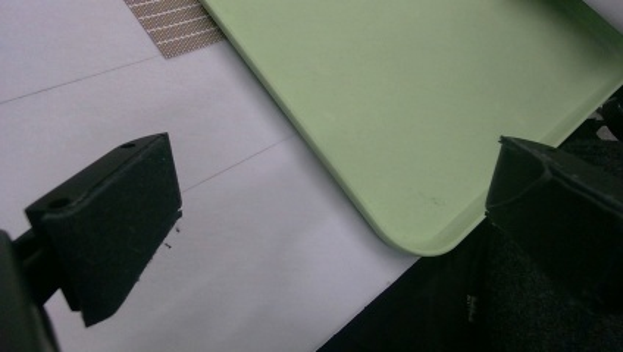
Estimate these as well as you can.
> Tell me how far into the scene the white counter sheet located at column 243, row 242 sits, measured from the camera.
around 17.0 centimeters
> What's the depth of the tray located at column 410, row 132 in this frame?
around 22.7 centimeters
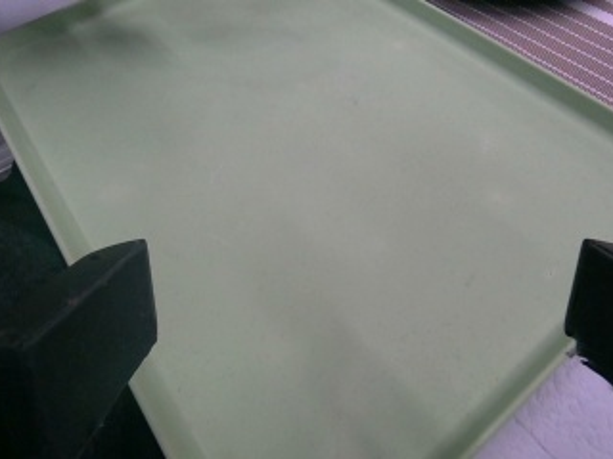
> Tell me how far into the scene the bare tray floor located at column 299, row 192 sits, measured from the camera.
around 22.1 centimeters
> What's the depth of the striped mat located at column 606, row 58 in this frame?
around 25.5 centimeters
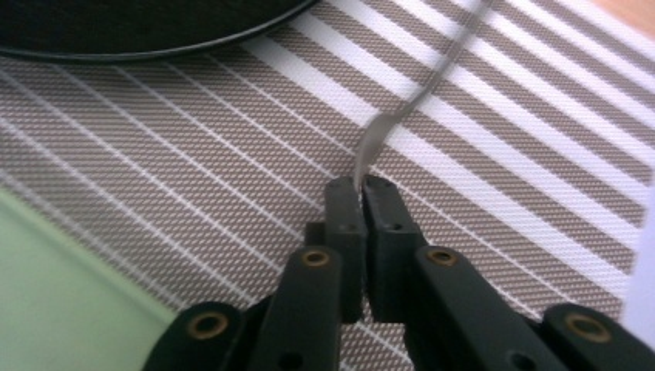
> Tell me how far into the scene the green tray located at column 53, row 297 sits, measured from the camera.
around 9.4 centimeters
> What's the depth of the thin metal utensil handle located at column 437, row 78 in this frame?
around 14.6 centimeters
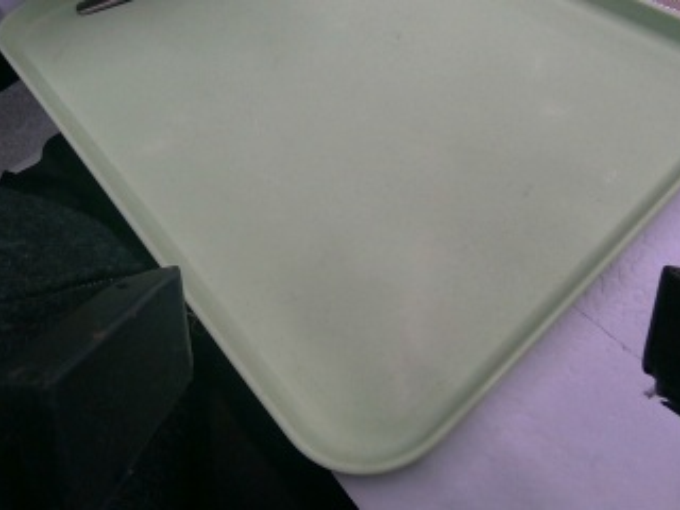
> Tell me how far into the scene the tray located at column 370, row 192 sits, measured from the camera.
around 21.5 centimeters
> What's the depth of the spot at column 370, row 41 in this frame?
around 26.6 centimeters
